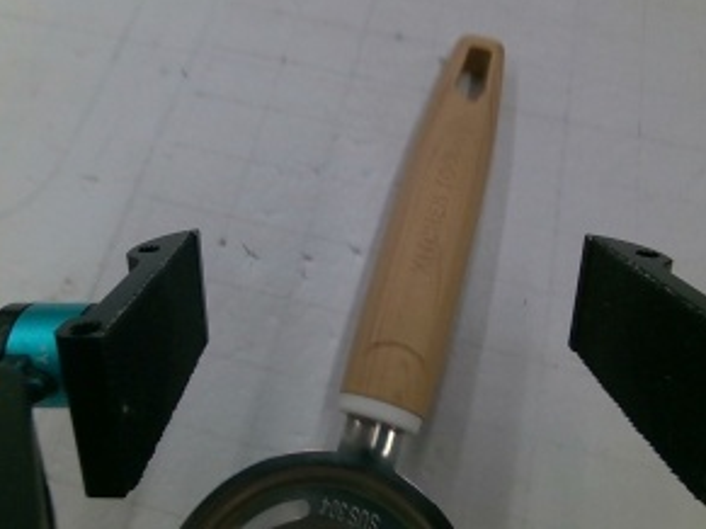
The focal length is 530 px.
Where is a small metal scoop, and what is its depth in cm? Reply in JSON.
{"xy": [314, 503], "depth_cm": 12.0}
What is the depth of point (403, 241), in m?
0.135
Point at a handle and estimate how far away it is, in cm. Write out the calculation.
Pixel: (435, 226)
Opposite edges: (390, 217), (475, 237)
Apparent span = √((475 - 390)² + (237 - 217)²) = 87 px
True span ≈ 2.3 cm
Distance from the camera = focal length × true span / apparent span = 530 × 2.3 / 87 = 14.0 cm
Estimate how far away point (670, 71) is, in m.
0.178
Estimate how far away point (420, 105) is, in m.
0.171
